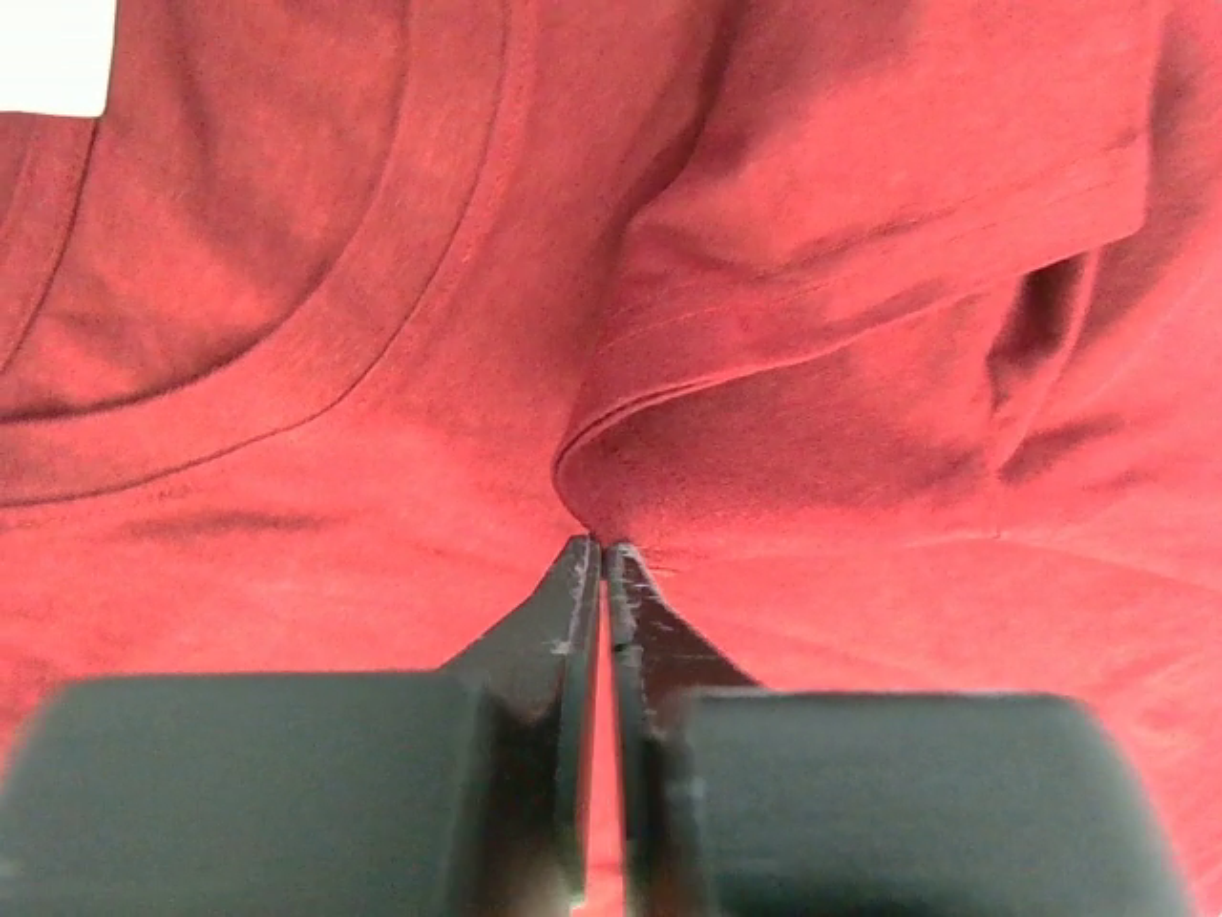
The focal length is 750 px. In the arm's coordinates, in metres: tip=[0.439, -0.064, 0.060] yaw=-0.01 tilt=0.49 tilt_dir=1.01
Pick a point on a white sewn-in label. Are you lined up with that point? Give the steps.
White sewn-in label: at (58, 42)
Going straight down, the gripper lands at: (574, 499)
Error right in the image ≈ -0.087 m
Error up in the image ≈ 0.091 m
Image right, in the arm's axes = (cos(yaw), sin(yaw)) = (cos(-0.01), sin(-0.01)) = (1.000, -0.010)
Image up, in the arm's axes = (-sin(yaw), cos(yaw)) = (0.010, 1.000)
Move = error right × image right + error up × image up = -0.087 × (1.000, -0.010) + 0.091 × (0.010, 1.000) = (-0.086, 0.092) m
Target = tip + move = (0.439, -0.064) + (-0.086, 0.092) = (0.353, 0.028) m
Length of the move = √((-0.086)² + 0.092²) = 0.126 m
Lined up (within 0.02 m)? 0.126 ≥ 0.02, so no
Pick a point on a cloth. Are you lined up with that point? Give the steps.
Cloth: at (816, 300)
Going straight down, the gripper lands at: (574, 499)
Error right in the image ≈ 0.063 m
Error up in the image ≈ 0.042 m
Image right, in the arm's axes = (cos(yaw), sin(yaw)) = (cos(-0.01), sin(-0.01)) = (1.000, -0.010)
Image up, in the arm's axes = (-sin(yaw), cos(yaw)) = (0.010, 1.000)
Move = error right × image right + error up × image up = 0.063 × (1.000, -0.010) + 0.042 × (0.010, 1.000) = (0.063, 0.041) m
Target = tip + move = (0.439, -0.064) + (0.063, 0.041) = (0.502, -0.023) m
Length of the move = √(0.063² + 0.041²) = 0.075 m
Lined up (within 0.02 m)? 0.075 ≥ 0.02, so no
